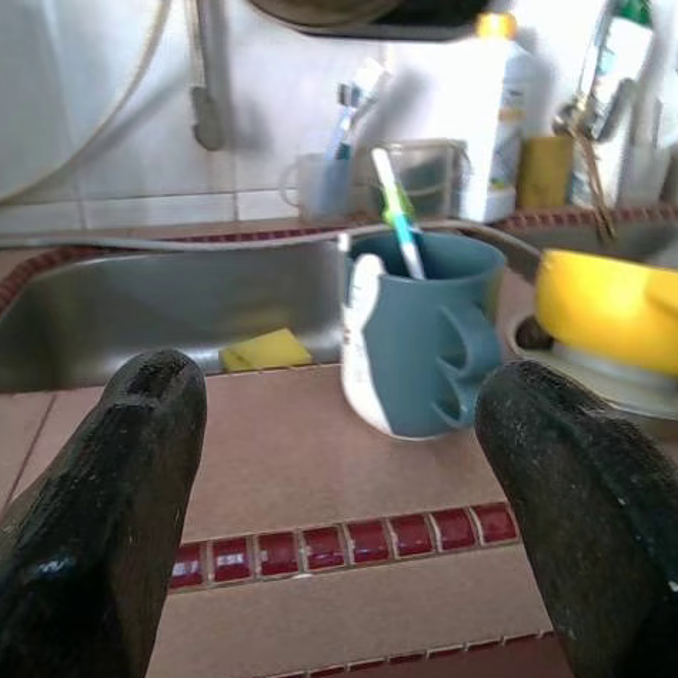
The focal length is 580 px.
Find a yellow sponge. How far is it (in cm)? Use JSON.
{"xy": [263, 350], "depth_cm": 68.6}
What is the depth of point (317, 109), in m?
0.71
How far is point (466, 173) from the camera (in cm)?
68.9
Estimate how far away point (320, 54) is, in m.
0.68
